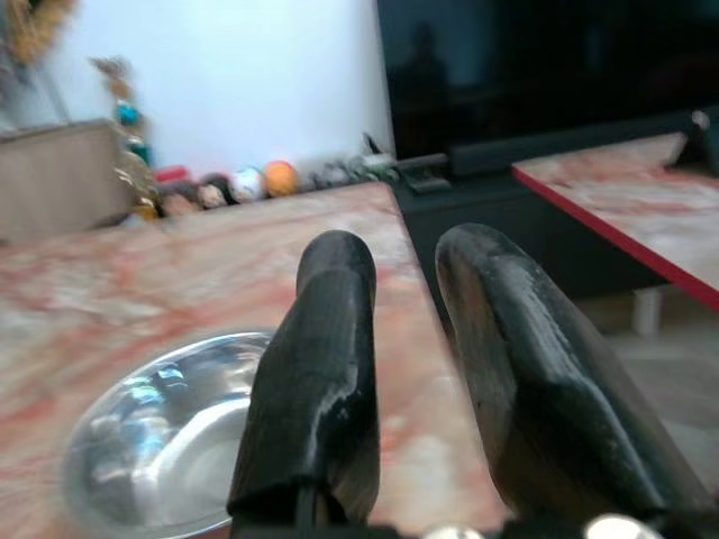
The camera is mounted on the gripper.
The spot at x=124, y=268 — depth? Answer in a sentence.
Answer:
From the lens, the spot at x=124, y=268 is about 23.5 in away.
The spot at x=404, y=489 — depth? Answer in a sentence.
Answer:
From the lens, the spot at x=404, y=489 is about 8.8 in away.
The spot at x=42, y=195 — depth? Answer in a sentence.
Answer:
From the lens, the spot at x=42, y=195 is about 40.2 in away.
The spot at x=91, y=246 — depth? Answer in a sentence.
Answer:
From the lens, the spot at x=91, y=246 is about 29.7 in away.
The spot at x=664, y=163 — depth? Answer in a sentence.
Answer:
From the lens, the spot at x=664, y=163 is about 23.5 in away.
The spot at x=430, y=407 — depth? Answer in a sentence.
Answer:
From the lens, the spot at x=430, y=407 is about 10.7 in away.
